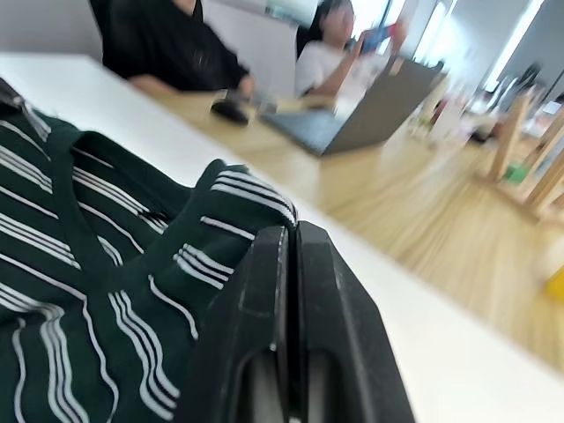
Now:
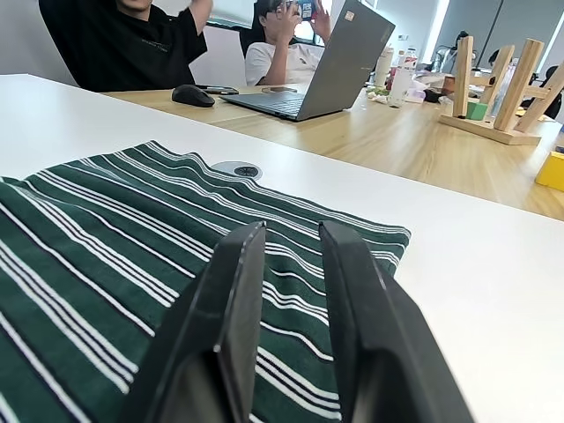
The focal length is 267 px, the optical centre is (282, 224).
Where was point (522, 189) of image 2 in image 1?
[523, 298]
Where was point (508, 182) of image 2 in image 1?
[512, 284]
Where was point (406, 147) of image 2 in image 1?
[422, 212]
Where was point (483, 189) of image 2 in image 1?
[481, 289]
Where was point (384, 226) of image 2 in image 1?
hidden
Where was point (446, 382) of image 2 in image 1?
on the gripper
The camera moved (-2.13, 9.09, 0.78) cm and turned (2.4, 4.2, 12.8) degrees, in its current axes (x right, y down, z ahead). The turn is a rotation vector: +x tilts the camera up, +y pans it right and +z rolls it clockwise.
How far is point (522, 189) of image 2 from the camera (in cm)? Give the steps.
Match in image 1: (523, 298)
Lens distortion: small
Corrected for the turn = (523, 298) rotated by (-2.4, -4.2, -12.8) degrees = (502, 255)
Parallax in y = 255 − 189 = 66 px
Pixels from centre = 255 − 224 = 31 px
Depth = (focal length × move down − pixels from centre × move ahead) ÷ parallax = (267 × 9.09 − 31 × 0.78) ÷ 66 = (2427.03 − 24.18) ÷ 66 = 2402.85 ÷ 66 = 36.4 cm
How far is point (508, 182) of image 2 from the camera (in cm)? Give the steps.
Match in image 1: (512, 284)
Lens distortion: small
Corrected for the turn = (512, 284) rotated by (-2.4, -4.2, -12.8) degrees = (489, 244)
Parallax in y = 244 − 182 = 62 px
Pixels from centre = 244 − 224 = 20 px
Depth = (focal length × move down − pixels from centre × move ahead) ÷ parallax = (267 × 9.09 − 20 × 0.78) ÷ 62 = (2427.03 − 15.6) ÷ 62 = 2411.43 ÷ 62 = 38.9 cm
